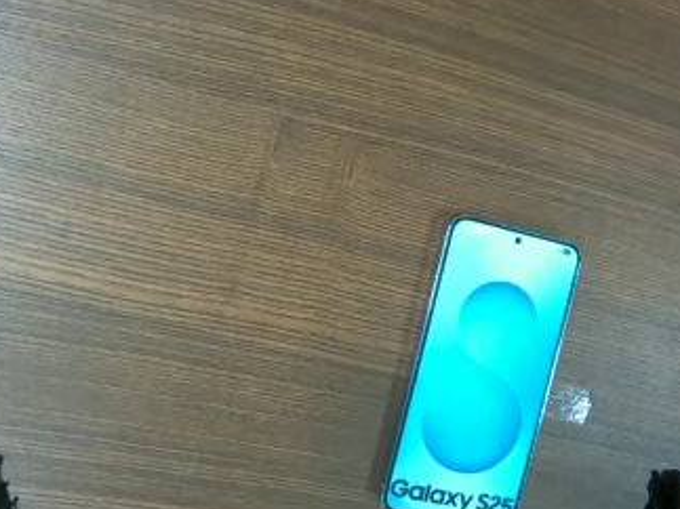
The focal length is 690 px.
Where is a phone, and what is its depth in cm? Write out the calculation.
Position in the image: (506, 274)
Opposite edges: (416, 360), (547, 393)
Span in pixels = √((547 − 416)² + (393 − 360)²) = 135 px
True span ≈ 6.8 cm
Distance = focal length × true span / span in pixels = 690 × 6.8 / 135 = 34.8 cm
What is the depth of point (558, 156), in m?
0.339
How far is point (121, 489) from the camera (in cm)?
30.6
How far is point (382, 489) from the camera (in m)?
0.330
